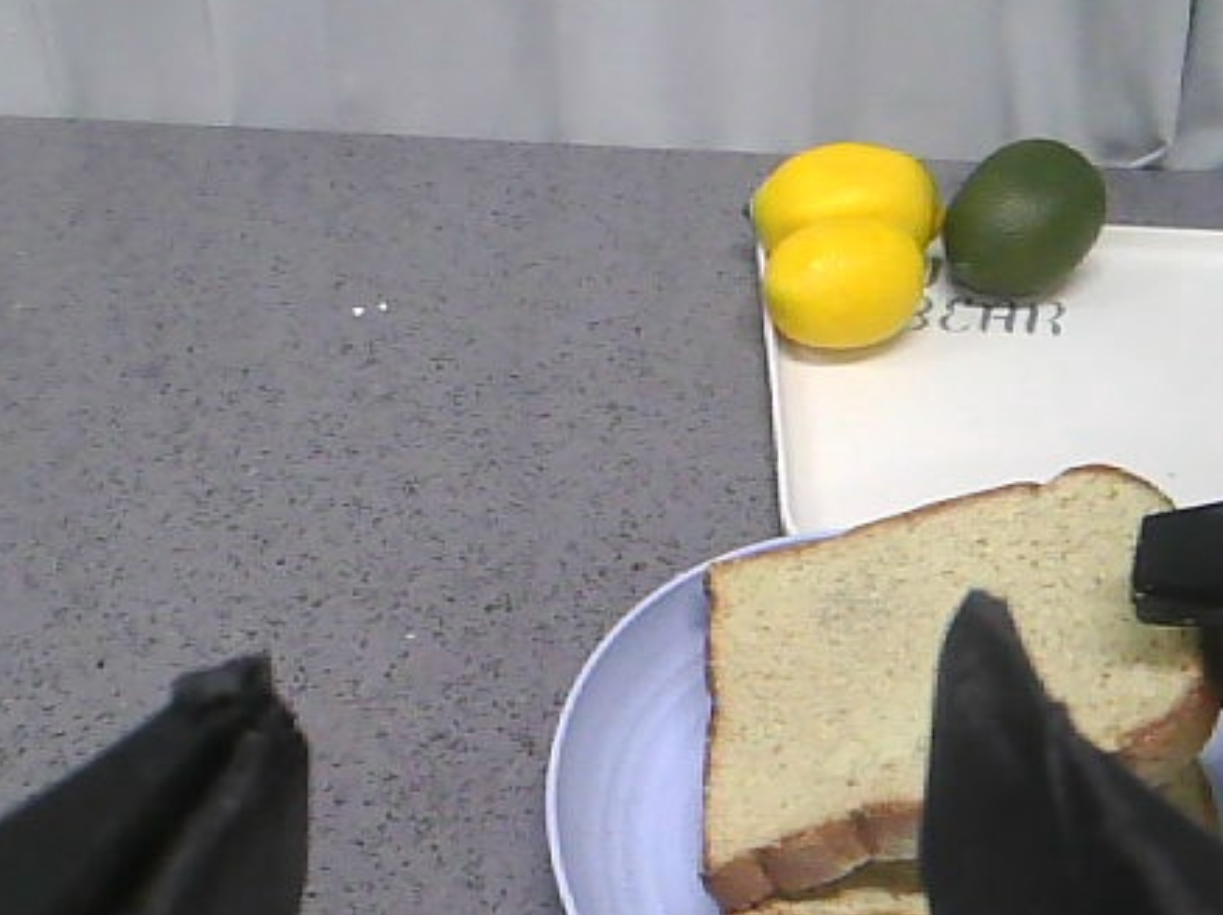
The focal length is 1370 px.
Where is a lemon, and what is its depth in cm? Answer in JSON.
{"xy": [846, 278], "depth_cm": 57.9}
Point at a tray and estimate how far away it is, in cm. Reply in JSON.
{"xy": [1207, 362], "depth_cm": 61.6}
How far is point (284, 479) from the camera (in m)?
0.532
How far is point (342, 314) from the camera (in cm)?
62.3
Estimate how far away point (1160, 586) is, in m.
0.326
